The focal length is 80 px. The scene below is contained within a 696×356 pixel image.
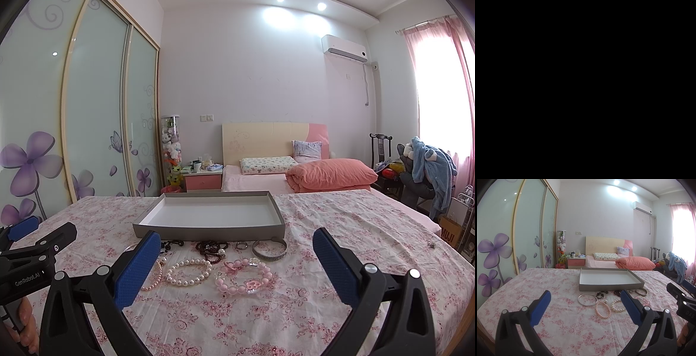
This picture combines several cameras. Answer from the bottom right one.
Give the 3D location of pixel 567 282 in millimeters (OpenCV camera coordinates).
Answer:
(-92, 75, 405)

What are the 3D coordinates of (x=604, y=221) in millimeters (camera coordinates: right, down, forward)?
(539, -1350, 2143)

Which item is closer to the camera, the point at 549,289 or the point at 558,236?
the point at 549,289

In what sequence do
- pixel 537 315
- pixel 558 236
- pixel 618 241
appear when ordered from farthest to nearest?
1. pixel 618 241
2. pixel 558 236
3. pixel 537 315

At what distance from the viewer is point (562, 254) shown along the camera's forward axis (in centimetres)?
219.8

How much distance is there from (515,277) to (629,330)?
63.5 centimetres

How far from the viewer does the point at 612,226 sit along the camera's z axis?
219.9cm

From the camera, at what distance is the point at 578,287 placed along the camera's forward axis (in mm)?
375

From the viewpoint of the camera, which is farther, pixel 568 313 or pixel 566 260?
pixel 566 260

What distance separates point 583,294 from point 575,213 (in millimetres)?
2400

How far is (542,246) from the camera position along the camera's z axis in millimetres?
1462

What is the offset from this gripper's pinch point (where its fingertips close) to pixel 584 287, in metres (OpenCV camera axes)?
(-0.007, 0.045, 0.207)

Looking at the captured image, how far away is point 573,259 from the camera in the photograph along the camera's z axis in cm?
208.4

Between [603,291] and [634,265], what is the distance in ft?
3.758

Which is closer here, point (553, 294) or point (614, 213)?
point (553, 294)

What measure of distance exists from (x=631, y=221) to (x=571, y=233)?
197.6 centimetres

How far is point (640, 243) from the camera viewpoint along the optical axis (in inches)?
94.71

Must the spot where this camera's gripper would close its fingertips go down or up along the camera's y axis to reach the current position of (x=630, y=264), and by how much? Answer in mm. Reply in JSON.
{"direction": "up", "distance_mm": 91}

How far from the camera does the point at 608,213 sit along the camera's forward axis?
80.76 inches

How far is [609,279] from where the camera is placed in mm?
448

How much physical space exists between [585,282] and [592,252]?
6.554 feet

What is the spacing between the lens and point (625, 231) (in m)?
2.254

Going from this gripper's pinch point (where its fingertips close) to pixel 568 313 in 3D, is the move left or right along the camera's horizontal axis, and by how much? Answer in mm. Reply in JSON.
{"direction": "left", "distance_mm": 54}

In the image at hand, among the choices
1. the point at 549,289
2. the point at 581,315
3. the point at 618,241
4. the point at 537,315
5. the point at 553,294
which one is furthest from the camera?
the point at 618,241

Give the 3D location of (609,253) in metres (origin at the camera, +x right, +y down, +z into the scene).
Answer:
(0.631, -0.397, 2.269)

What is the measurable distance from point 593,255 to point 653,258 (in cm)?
201.5

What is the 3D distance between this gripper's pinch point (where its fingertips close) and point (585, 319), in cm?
13.9
